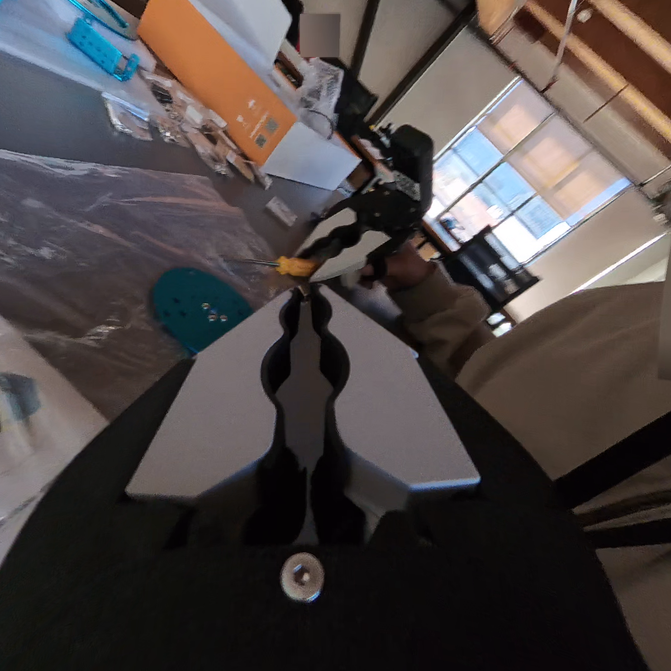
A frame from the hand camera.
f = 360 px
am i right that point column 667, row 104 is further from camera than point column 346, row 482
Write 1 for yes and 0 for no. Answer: 1
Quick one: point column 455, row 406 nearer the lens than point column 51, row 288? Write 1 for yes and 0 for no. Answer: 1
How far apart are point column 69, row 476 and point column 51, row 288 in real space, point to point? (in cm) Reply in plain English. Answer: The real-world distance between point column 69, row 476 and point column 51, row 288 is approximately 14.4 cm.
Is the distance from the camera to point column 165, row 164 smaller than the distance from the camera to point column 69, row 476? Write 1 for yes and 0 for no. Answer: 0
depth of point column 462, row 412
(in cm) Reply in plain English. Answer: From where the picture was taken, point column 462, row 412 is about 8.3 cm away.
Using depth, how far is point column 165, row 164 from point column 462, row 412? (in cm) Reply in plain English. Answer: The segment joining point column 165, row 164 and point column 462, row 412 has a length of 35.2 cm.
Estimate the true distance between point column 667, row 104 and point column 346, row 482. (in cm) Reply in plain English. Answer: The 3D distance between point column 667, row 104 and point column 346, row 482 comes to 627.2 cm.
